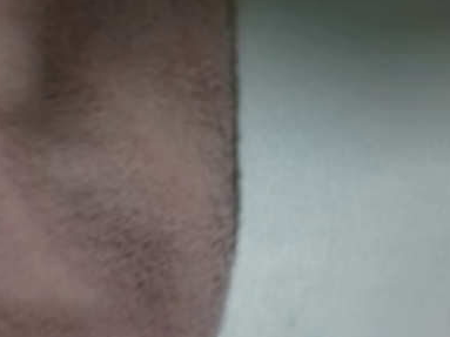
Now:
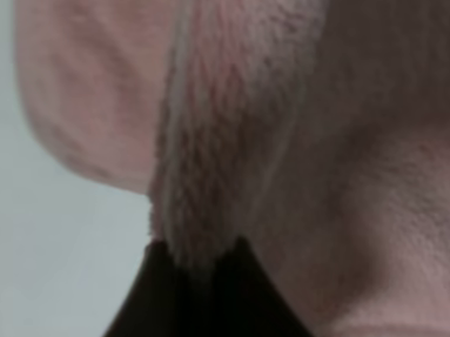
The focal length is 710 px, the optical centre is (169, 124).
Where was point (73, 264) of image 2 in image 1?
out of view
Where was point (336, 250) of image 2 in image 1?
out of view
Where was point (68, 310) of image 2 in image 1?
out of view
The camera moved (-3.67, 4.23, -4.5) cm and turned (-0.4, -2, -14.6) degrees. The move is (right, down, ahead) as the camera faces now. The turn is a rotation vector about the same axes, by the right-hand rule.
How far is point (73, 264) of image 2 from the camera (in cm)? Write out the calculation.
Same point in image 1: out of view, so can't triangulate
Depth ~ 25.8 cm
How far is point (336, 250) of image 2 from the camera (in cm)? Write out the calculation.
Same point in image 1: out of view, so can't triangulate
Depth ~ 18.3 cm
